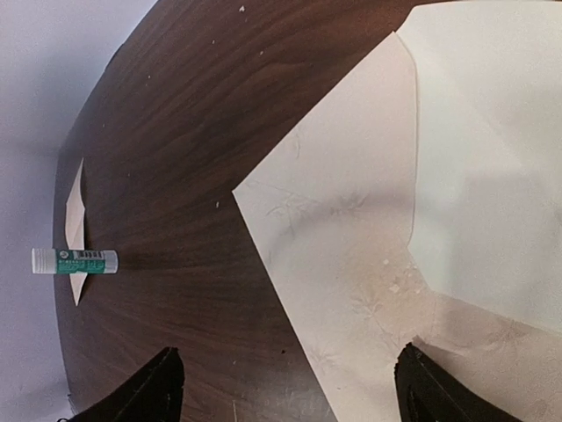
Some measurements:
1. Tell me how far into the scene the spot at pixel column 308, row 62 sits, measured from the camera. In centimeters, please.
It's 13.3 cm away.
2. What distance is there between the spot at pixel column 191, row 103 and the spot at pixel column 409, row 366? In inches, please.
Roughly 7.9 in.
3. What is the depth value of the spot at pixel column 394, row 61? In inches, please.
I'd estimate 4.1 in.
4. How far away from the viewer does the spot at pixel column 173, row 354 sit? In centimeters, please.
Depth: 8.7 cm.
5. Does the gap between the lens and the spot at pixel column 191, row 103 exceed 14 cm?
Yep
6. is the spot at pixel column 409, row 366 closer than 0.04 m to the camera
Nope
